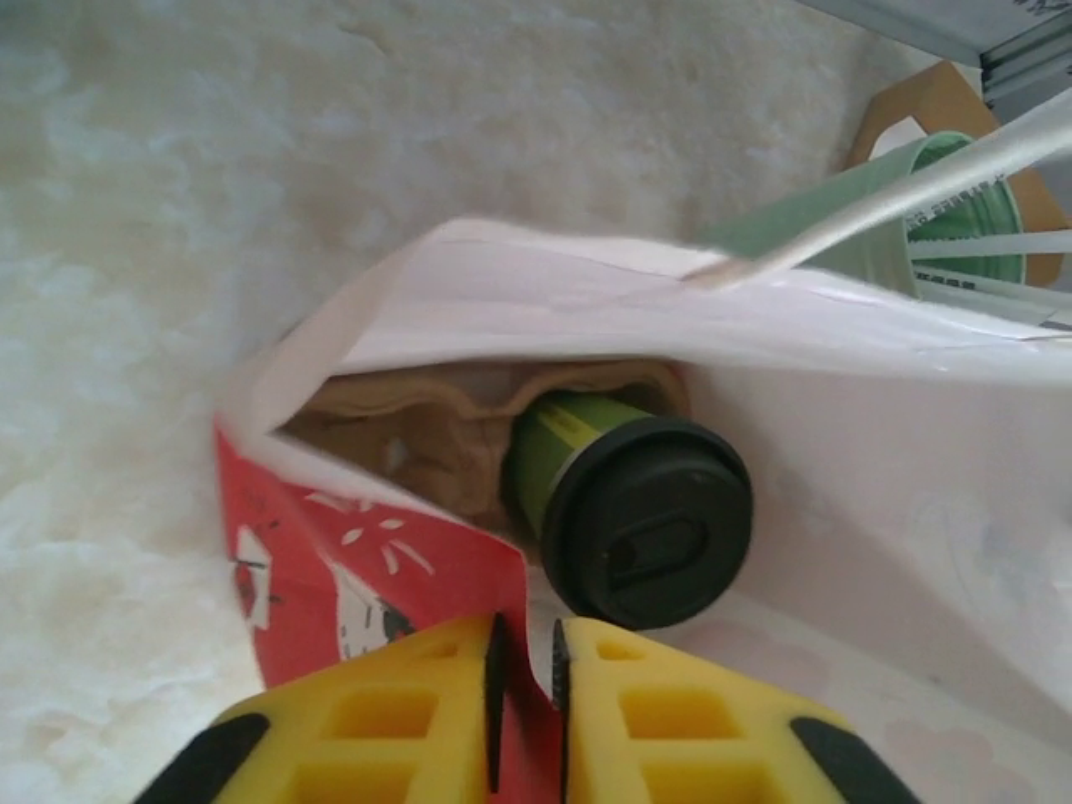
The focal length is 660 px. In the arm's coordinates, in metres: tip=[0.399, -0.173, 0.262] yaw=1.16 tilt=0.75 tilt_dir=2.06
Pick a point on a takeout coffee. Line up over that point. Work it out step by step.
Takeout coffee: pixel (645, 525)
Spot straight below the gripper: (265, 530)
Gap right in the picture ≈ 0.101 m
Gap up in the picture ≈ 0.009 m
Picture right, in the arm's axes = (cos(yaw), sin(yaw)) = (cos(1.16), sin(1.16)) = (0.399, 0.917)
Picture up, in the arm's axes = (-sin(yaw), cos(yaw)) = (-0.917, 0.399)
Move = gap right × picture right + gap up × picture up = 0.101 × (0.399, 0.917) + 0.009 × (-0.917, 0.399) = (0.032, 0.096) m
Target = tip + move = (0.399, -0.173) + (0.032, 0.096) = (0.431, -0.077) m
Length of the move = √(0.032² + 0.096²) = 0.101 m
Lined up to begin with (within 0.02 m)? 0.101 ≥ 0.02, so no
